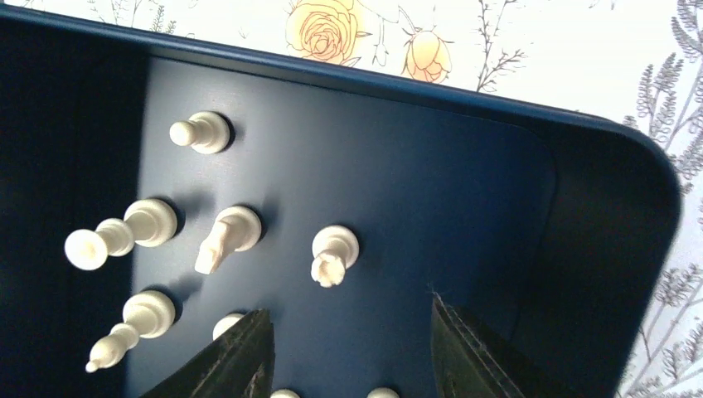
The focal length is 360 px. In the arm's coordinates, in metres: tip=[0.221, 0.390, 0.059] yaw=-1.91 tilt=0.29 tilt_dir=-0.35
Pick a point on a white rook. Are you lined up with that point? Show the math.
White rook: pixel (334, 253)
Where the gripper would land: (361, 269)
Gap right in the image: about -0.009 m
Gap up in the image: about 0.013 m
Image right, in the arm's axes = (cos(yaw), sin(yaw)) = (cos(-1.91), sin(-1.91)) = (-0.333, -0.943)
Image up, in the arm's axes = (-sin(yaw), cos(yaw)) = (0.943, -0.333)
Move = gap right * image right + gap up * image up = -0.009 * (-0.333, -0.943) + 0.013 * (0.943, -0.333) = (0.015, 0.004) m
Target = tip + move = (0.221, 0.390) + (0.015, 0.004) = (0.236, 0.394) m
Distance to move = sqrt(0.015^2 + 0.004^2) = 0.016 m
Lined up (within 0.02 m)? 0.016 < 0.02, so yes
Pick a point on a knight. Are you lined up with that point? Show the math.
Knight: pixel (225, 236)
Where the gripper would land: (361, 269)
Gap right in the image: about -0.045 m
Gap up in the image: about 0.019 m
Image right, in the arm's axes = (cos(yaw), sin(yaw)) = (cos(-1.91), sin(-1.91)) = (-0.333, -0.943)
Image up, in the arm's axes = (-sin(yaw), cos(yaw)) = (0.943, -0.333)
Move = gap right * image right + gap up * image up = -0.045 * (-0.333, -0.943) + 0.019 * (0.943, -0.333) = (0.033, 0.036) m
Target = tip + move = (0.221, 0.390) + (0.033, 0.036) = (0.254, 0.426) m
Distance to move = sqrt(0.033^2 + 0.036^2) = 0.049 m
Lined up (within 0.02 m)? 0.049 >= 0.02, so no
